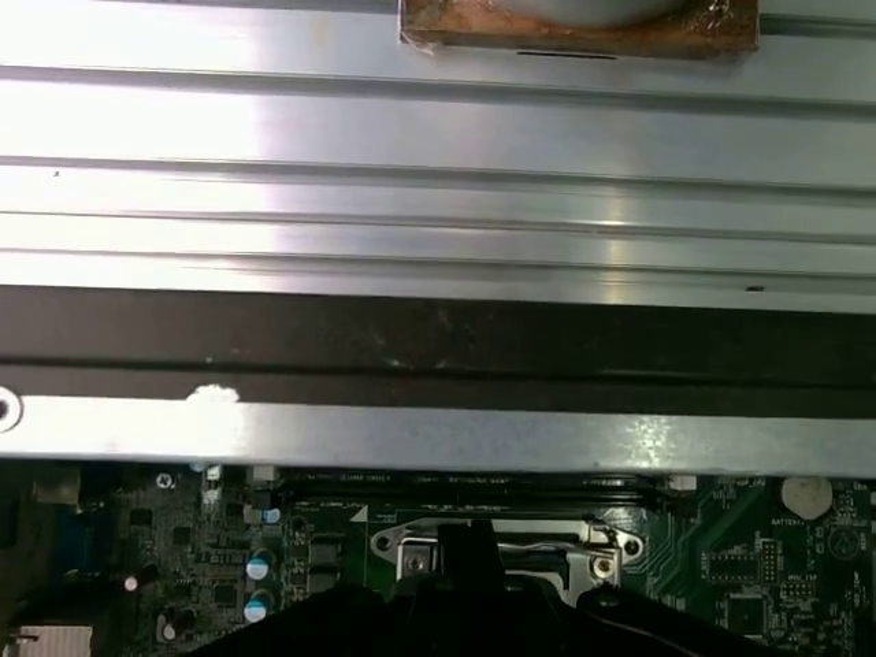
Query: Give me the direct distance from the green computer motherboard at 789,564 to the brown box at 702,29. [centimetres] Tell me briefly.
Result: Around 22.6 centimetres, point to point.
